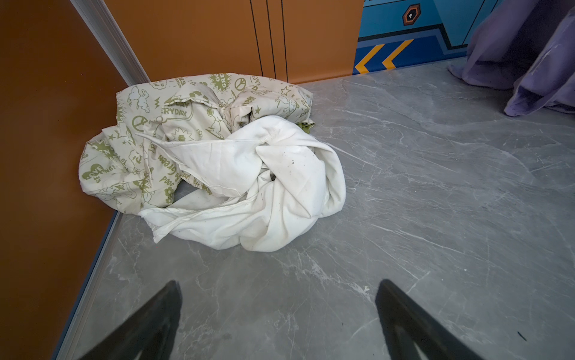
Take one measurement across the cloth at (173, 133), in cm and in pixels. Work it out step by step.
Actual span ≈ 43.6 cm
Opposite edges: (79, 177), (285, 82)
Apparent span = sqrt((285 - 79)^2 + (177 - 82)^2) = 227 px
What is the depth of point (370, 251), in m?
0.299
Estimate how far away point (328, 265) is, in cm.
29.4
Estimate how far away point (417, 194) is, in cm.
34.4
